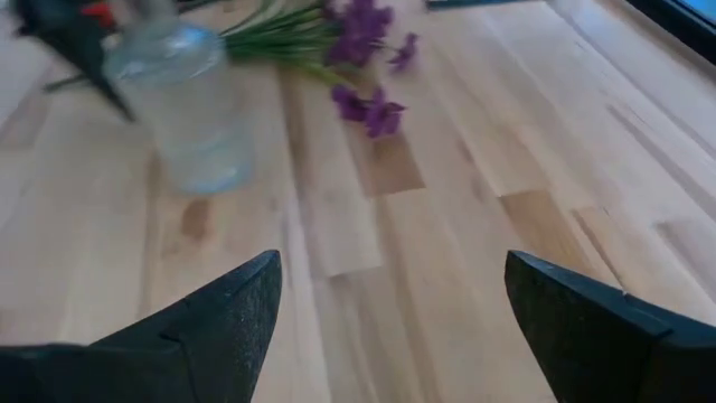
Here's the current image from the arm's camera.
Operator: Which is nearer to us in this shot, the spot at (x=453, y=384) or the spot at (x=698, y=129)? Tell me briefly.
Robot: Looks like the spot at (x=453, y=384).
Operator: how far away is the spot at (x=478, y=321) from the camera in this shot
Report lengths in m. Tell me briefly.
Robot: Approximately 0.196 m.
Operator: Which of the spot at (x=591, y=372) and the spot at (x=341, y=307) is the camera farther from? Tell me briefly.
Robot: It's the spot at (x=341, y=307).
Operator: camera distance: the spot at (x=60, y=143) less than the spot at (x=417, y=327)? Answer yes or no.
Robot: no
